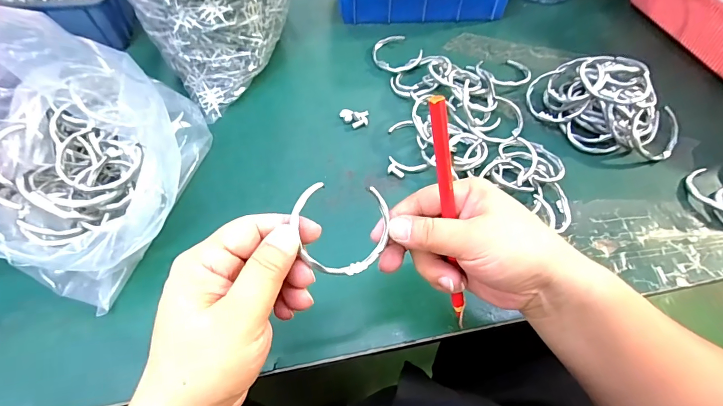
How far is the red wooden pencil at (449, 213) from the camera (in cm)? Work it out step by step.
Edges: (434, 94), (461, 326)
True size across the view ~ 14.7 cm
Size in the image = sqrt((461 - 434)**2 + (326 - 94)**2) = 234 px
Focal length ~ 380 px
Distance from the camera = focal length * true size / size in the image = 380 * 14.7 / 234 = 23.9 cm
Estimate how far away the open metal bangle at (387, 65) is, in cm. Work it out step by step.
Edges: (371, 54), (422, 54)
True size across the view ~ 6.4 cm
Size in the image = 422 - 371 = 51 px
Distance from the camera = focal length * true size / size in the image = 380 * 6.4 / 51 = 47.7 cm
